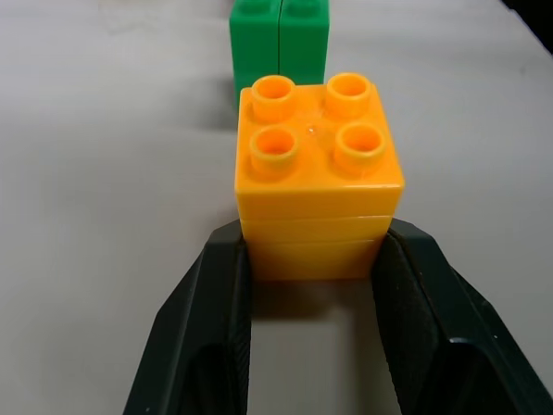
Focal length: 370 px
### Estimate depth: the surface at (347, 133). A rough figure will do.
8 centimetres

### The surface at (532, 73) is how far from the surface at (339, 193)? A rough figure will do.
17 centimetres

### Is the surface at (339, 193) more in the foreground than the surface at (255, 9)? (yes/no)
yes

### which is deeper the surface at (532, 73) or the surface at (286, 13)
the surface at (532, 73)

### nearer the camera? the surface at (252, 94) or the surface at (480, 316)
the surface at (480, 316)

